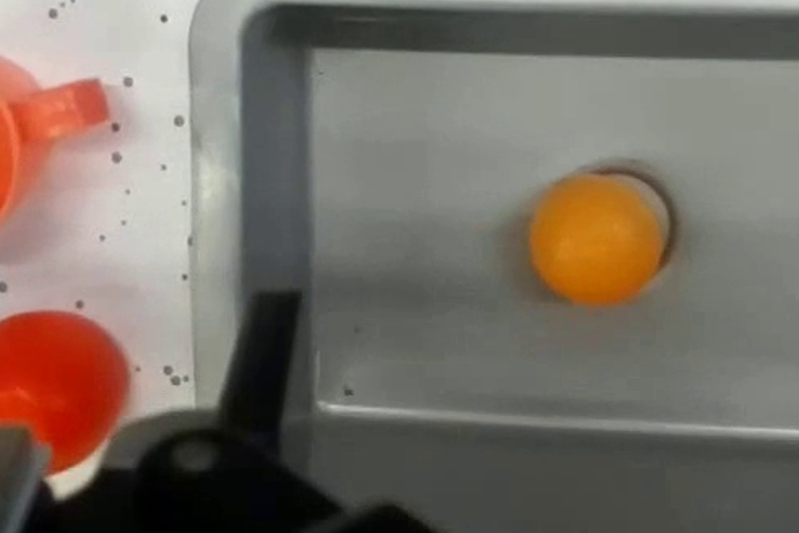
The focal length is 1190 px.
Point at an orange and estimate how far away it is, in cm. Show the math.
Pixel: (601, 221)
Edge pixels: (530, 238), (668, 238)
Size in pixels = 668 − 530 = 138 px
Actual size ≈ 4.2 cm
Depth = focal length × actual size ÷ size in pixels = 1190 × 4.2 ÷ 138 = 36.2 cm
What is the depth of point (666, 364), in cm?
40.9
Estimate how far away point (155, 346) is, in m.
0.360
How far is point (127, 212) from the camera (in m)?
0.352
